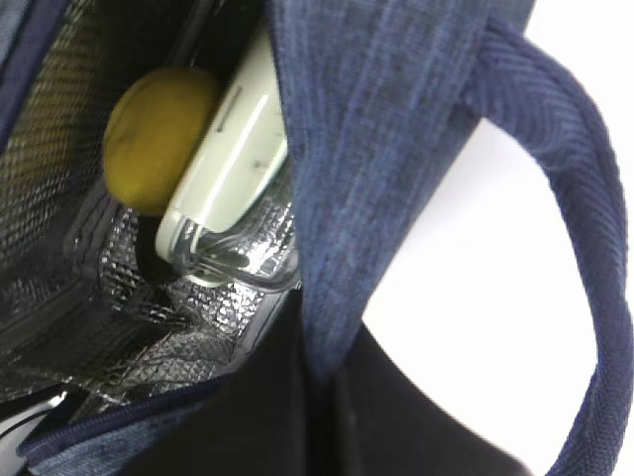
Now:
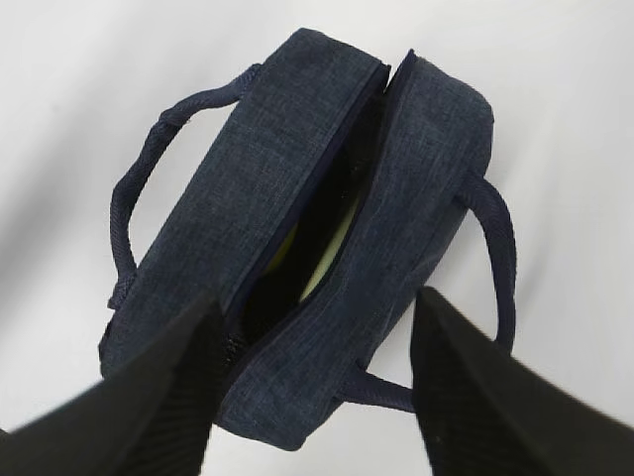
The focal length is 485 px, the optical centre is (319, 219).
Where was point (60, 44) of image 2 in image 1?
out of view
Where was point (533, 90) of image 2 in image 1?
out of view
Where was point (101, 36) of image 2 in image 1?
out of view
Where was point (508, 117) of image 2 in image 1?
out of view
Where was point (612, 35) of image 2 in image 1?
out of view
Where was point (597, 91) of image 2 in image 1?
out of view
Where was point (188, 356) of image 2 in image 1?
on the gripper
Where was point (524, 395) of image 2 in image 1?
on the gripper
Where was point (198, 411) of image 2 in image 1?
on the gripper
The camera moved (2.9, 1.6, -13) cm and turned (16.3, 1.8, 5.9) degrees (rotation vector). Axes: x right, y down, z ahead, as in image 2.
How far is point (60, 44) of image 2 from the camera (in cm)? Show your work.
Same point in image 1: out of view, so can't triangulate
Estimated depth ~ 45.7 cm
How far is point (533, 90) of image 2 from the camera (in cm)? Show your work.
Same point in image 1: out of view, so can't triangulate
Estimated depth ~ 41.9 cm
